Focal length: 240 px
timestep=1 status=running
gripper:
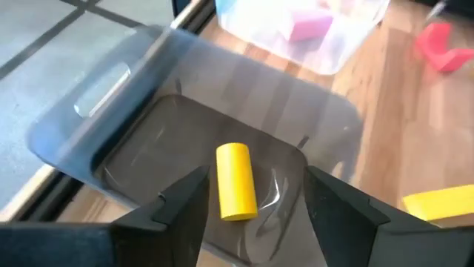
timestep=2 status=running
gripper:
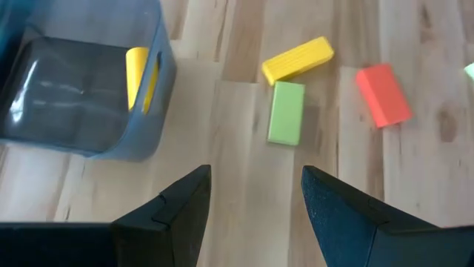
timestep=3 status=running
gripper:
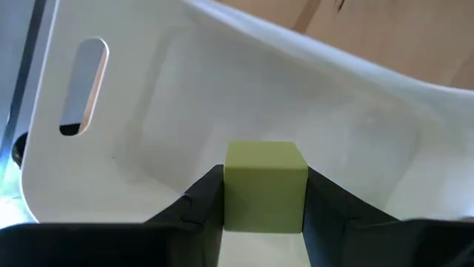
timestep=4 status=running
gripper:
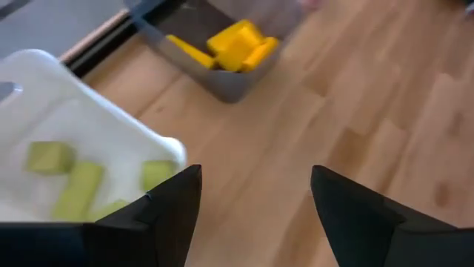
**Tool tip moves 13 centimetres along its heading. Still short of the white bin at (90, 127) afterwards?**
Yes

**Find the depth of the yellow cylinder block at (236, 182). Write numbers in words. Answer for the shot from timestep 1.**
Twenty centimetres

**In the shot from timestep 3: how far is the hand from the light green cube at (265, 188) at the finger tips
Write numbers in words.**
Two centimetres

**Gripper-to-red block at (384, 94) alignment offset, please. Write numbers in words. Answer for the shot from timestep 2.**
Right: thirteen centimetres and up: one centimetre

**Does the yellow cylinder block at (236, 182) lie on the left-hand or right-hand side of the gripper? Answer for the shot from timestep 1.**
Left

